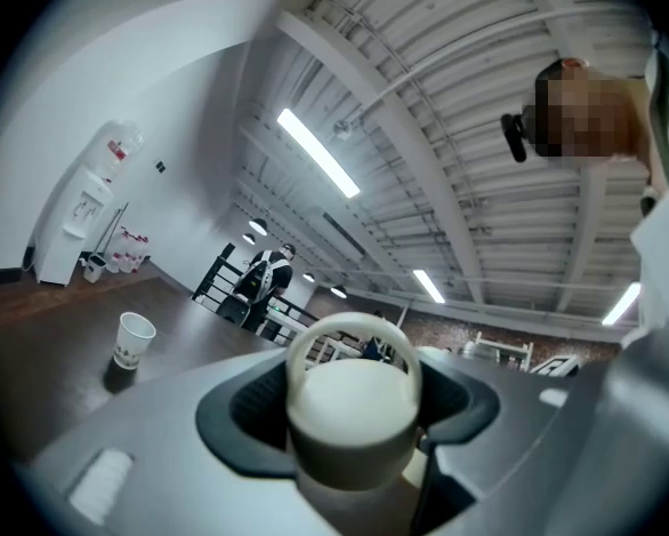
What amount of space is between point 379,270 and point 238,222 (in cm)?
485.2

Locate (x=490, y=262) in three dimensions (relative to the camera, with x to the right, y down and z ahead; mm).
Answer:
(2615, -103, 2258)

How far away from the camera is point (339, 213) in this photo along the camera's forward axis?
124.38 inches

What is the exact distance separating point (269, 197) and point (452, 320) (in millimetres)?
5562

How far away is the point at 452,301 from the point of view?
340.8cm

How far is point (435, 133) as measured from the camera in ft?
4.277

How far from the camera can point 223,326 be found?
80.1cm

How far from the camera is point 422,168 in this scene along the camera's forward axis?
1437 millimetres

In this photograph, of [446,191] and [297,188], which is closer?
[446,191]

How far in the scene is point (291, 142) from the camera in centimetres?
242.6

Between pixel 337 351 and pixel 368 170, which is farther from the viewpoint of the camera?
pixel 337 351

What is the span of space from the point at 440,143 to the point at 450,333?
12.666 ft

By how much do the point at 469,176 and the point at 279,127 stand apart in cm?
277.9

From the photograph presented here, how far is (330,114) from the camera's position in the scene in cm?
170.0

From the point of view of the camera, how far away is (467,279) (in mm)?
2397

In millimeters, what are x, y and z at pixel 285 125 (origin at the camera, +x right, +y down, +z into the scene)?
(-508, -1428, 1422)

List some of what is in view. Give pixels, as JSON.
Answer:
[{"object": "loop handle", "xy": [355, 322]}]
